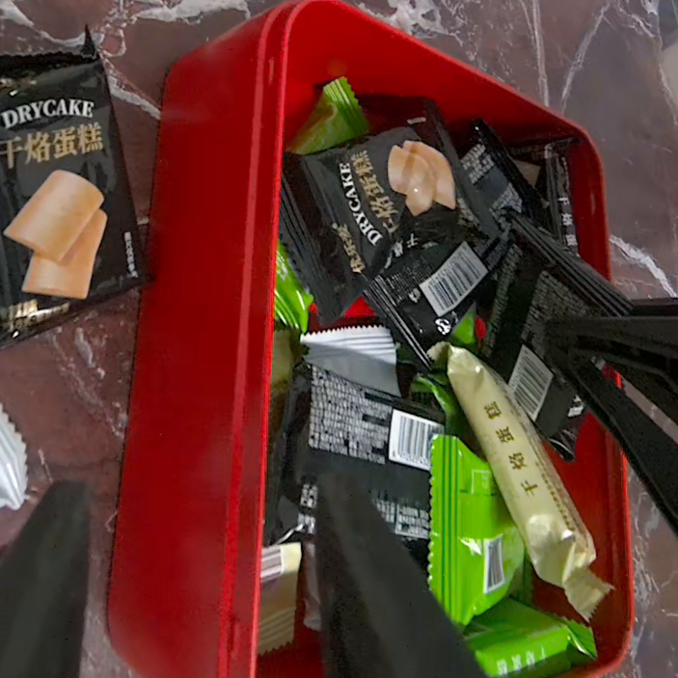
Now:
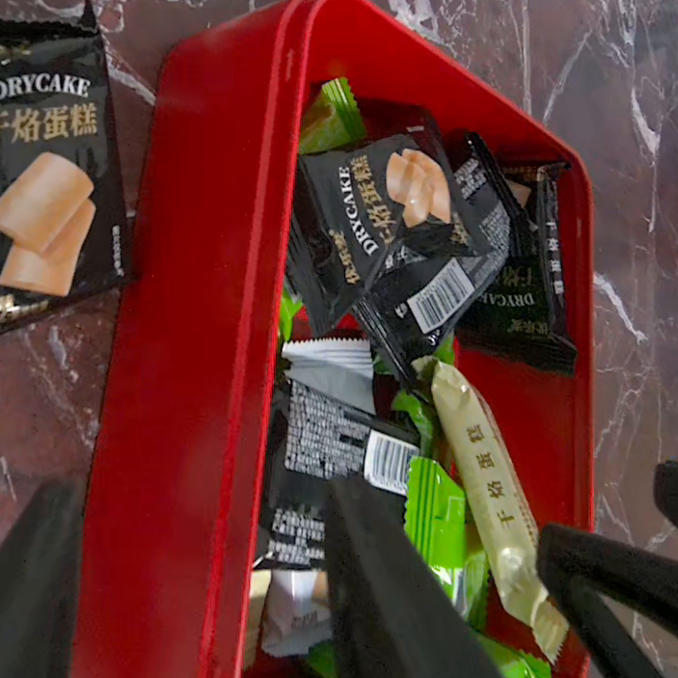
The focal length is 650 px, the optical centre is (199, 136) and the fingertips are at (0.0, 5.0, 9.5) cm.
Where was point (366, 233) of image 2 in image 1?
[369, 224]
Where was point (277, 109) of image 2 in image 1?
[262, 114]
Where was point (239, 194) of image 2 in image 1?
[237, 195]
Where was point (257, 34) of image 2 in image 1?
[246, 44]
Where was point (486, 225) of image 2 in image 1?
[497, 207]
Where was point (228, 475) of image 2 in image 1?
[236, 465]
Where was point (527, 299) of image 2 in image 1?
[544, 276]
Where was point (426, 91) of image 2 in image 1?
[423, 82]
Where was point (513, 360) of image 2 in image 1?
[536, 336]
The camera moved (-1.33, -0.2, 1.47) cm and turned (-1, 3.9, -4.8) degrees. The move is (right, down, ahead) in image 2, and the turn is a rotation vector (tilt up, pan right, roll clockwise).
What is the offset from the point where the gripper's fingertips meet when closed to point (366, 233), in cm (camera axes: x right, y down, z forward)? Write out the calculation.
Match in image 1: (369, 224)
Lens distortion: small
Without the rotation = (369, 224) rotated by (1, -3.9, 4.8) degrees = (315, 223)
Shift in x = 315 − 366 = -51 px
Pixels from centre = 315 − 199 = 116 px
Depth = (focal length × move right − pixels from centre × move ahead) / shift = (650 × (-1.33) − 116 × 1.47) / (-51) = (-864.5 − 170.52) / (-51) = -1035.02 / (-51) = 20.3 cm
Right of the camera ≈ 5.2 cm
Down from the camera ≈ 2.8 cm
From the fingertips = (right, down, depth) − fingertips = (5.2, 2.8, 20.3) − (0.0, 5.0, 9.5) = (5.2, -2.2, 10.8) cm
Would the fingertips close on that exact spot? no
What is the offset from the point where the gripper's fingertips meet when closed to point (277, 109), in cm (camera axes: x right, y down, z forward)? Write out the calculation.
Match in image 1: (262, 114)
Lens distortion: small
Without the rotation = (262, 114) rotated by (1, -3.9, 4.8) degrees = (220, 106)
Shift in x = 220 − 277 = -57 px
Pixels from centre = 220 − 199 = 21 px
Depth = (focal length × move right − pixels from centre × move ahead) / shift = (650 × (-1.33) − 21 × 1.47) / (-57) = (-864.5 − 30.87) / (-57) = -895.37 / (-57) = 15.7 cm
Right of the camera = (x − centre x) × depth / focal length = (277 − 199) × 15.7 / 650 = 1.9 cm
Down from the camera = (y − centre y) × depth / focal length = (109 − 136) × 15.7 / 650 = -0.7 cm
From the fingertips = (right, down, depth) − fingertips = (1.9, -0.7, 15.7) − (0.0, 5.0, 9.5) = (1.9, -5.7, 6.2) cm
Would the fingertips close on that exact spot? no
